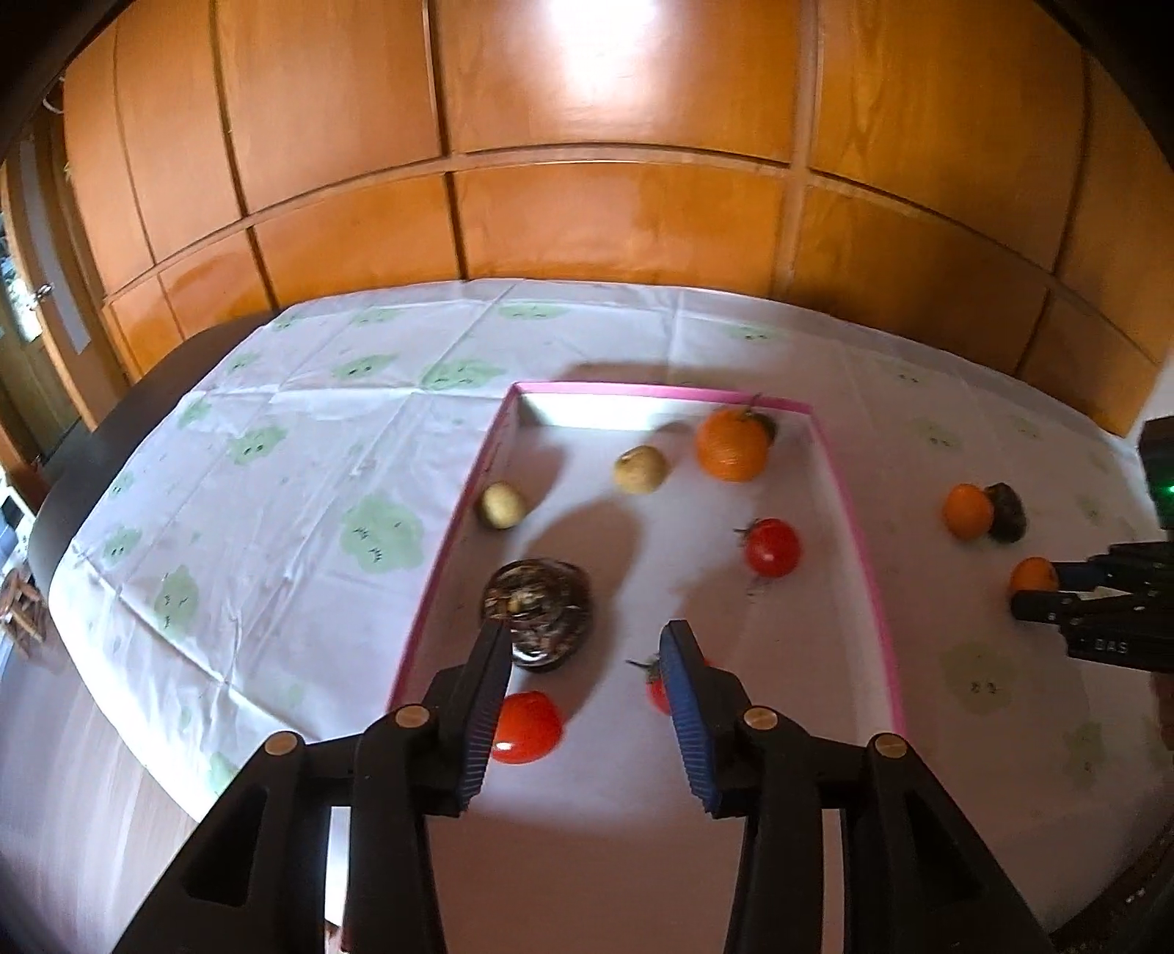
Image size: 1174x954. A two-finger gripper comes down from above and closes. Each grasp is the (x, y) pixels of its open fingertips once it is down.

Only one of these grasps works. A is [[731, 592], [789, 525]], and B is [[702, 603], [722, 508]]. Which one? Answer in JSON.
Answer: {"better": "A", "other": "misses"}

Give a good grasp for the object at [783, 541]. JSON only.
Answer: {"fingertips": [[726, 558], [806, 564]]}

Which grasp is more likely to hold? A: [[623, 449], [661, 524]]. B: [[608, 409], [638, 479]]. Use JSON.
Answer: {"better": "A", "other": "finger_hits_object"}

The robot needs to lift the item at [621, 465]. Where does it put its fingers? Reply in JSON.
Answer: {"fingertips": [[620, 445], [668, 529]]}

